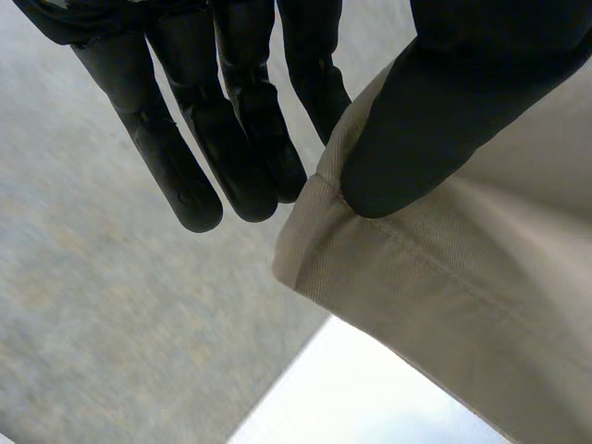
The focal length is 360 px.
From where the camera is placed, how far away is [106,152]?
59.2 cm

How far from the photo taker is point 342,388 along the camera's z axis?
52.4cm

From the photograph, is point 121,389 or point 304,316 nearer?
point 121,389

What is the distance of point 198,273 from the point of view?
25.22 inches

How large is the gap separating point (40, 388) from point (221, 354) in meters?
0.28

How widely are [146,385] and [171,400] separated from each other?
0.05m

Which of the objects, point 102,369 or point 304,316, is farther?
point 304,316

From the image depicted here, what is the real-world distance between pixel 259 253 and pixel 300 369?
0.22 meters

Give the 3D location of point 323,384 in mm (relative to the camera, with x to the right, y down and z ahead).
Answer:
(41, 250, 568)

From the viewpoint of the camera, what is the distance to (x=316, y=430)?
49.9 cm

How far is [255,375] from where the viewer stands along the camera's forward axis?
2.216 feet

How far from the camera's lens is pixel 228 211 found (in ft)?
2.16

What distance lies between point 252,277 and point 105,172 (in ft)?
1.01

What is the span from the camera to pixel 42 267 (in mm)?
561

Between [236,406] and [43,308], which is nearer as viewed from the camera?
[43,308]

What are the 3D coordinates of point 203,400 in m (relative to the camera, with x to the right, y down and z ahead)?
(-0.166, 0.312, 0.644)

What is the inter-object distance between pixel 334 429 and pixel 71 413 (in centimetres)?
42.3

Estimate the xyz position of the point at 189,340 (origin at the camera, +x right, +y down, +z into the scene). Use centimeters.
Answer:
(-18.9, 20.3, 63.5)

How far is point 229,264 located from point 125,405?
290 millimetres

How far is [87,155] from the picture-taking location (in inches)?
22.90

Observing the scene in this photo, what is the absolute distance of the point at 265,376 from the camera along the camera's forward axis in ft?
2.23
